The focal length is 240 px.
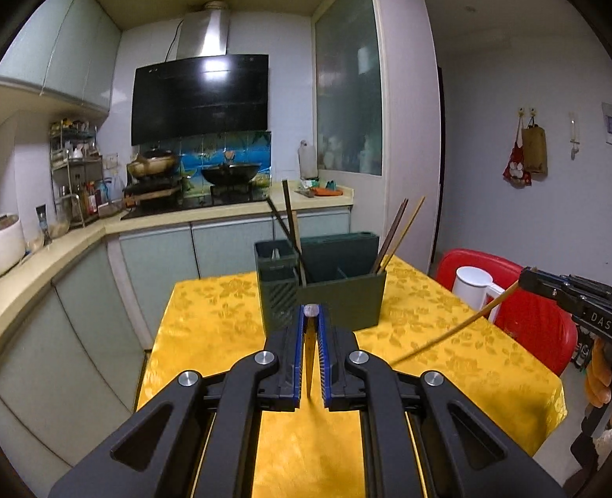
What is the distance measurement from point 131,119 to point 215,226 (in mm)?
922

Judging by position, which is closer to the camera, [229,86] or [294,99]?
[229,86]

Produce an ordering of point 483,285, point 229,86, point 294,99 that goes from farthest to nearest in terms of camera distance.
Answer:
point 294,99, point 229,86, point 483,285

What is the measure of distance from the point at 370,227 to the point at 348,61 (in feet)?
2.850

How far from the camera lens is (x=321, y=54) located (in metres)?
1.208

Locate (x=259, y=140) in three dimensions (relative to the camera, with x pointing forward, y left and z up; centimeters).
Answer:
(142.8, 29.6, 69.4)

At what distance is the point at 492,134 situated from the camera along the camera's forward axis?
139.5 centimetres

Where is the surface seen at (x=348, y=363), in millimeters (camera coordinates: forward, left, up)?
(74, -14, -38)

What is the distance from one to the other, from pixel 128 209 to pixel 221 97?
84.2 cm

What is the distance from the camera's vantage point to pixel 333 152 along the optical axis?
131.1 cm

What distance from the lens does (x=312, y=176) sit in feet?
4.930

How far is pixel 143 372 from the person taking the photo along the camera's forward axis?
37.51 inches

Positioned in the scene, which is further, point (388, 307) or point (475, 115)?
point (475, 115)

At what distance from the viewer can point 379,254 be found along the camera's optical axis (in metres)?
0.414

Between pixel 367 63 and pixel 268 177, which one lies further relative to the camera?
pixel 268 177

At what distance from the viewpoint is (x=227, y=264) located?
105.9 cm

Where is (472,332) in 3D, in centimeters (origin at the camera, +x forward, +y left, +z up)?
(37.4, -32.7, -16.3)

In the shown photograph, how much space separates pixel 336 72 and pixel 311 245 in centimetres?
122.9

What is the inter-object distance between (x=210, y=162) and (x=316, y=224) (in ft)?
2.677

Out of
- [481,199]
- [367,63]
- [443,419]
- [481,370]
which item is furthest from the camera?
[481,199]

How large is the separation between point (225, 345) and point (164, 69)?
4.993ft

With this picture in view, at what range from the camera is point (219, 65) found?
3.474 ft

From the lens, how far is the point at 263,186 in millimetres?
1530
